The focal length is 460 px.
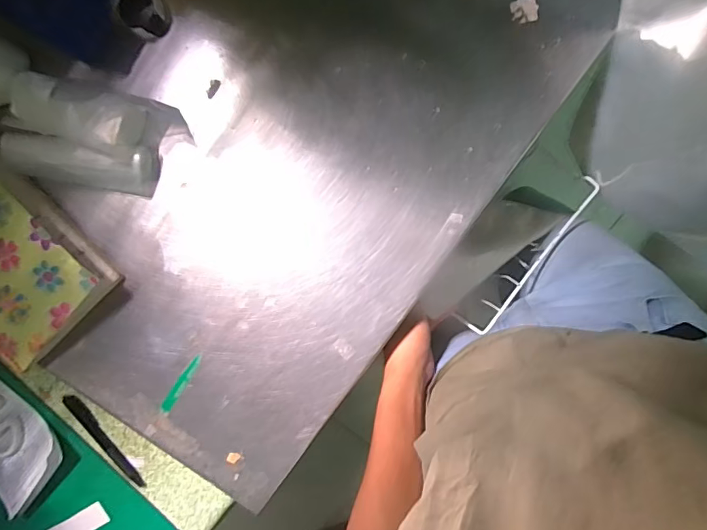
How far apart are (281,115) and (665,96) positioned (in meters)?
0.36

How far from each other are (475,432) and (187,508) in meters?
0.36

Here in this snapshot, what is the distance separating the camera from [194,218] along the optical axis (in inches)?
18.80

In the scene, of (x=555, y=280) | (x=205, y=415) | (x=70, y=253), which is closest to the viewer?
(x=70, y=253)

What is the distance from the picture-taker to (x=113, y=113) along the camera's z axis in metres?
0.43

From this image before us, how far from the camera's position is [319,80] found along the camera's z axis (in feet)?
1.53

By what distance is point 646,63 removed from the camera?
410mm

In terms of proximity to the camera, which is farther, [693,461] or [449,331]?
[449,331]

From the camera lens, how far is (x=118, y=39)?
460mm

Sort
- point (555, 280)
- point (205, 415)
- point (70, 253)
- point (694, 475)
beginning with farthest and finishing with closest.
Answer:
point (555, 280), point (205, 415), point (70, 253), point (694, 475)

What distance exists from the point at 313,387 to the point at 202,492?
193mm

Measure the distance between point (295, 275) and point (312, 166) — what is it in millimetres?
112

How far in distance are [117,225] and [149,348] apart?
13.0 cm

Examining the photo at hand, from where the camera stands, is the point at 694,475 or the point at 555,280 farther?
the point at 555,280

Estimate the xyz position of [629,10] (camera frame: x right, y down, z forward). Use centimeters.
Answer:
(24.1, -22.3, 39.8)

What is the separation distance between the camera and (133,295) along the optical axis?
486 millimetres

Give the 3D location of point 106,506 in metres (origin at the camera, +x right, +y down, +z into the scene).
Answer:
(-0.280, 0.274, 0.536)

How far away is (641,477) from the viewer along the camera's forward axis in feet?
0.82

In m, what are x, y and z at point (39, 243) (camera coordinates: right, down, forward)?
(-0.289, -0.020, 0.438)

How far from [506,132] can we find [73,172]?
431 mm

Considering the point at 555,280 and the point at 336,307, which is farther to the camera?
the point at 555,280

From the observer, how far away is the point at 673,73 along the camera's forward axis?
1.272 feet

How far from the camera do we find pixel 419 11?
0.45m
